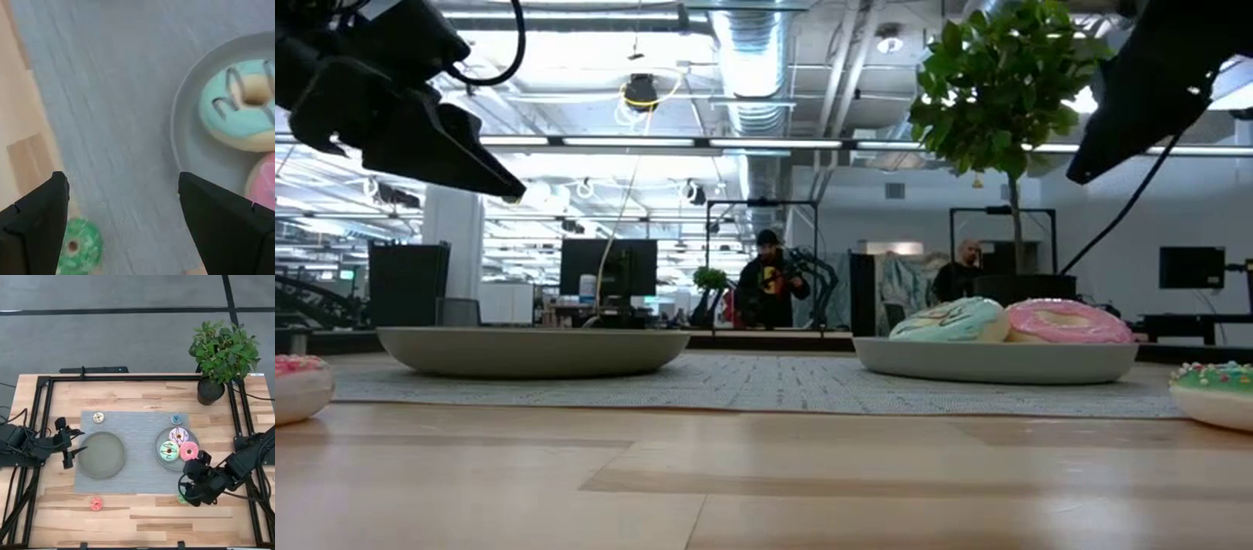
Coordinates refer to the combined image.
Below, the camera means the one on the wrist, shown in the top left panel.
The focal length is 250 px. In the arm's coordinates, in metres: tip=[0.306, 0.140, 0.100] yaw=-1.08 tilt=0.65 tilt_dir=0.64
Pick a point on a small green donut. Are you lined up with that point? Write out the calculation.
Small green donut: pixel (78, 246)
Where the gripper would land if lowered straight down: (127, 195)
Offset right in the image: about -0.040 m
Offset up in the image: about -0.040 m
Image right, in the arm's axes = (cos(yaw), sin(yaw)) = (cos(-1.08), sin(-1.08)) = (0.471, -0.882)
Image up, in the arm's axes = (-sin(yaw), cos(yaw)) = (0.882, 0.471)
Move = offset right * image right + offset up * image up = -0.040 * (0.471, -0.882) + (-0.040) * (0.882, 0.471) = (-0.054, 0.016) m
New position = tip + move = (0.306, 0.140) + (-0.054, 0.016) = (0.252, 0.156) m
Length of the move = sqrt((-0.054)^2 + 0.016^2) = 0.056 m
Lined up (within 0.02 m)? 0.056 >= 0.02, so no
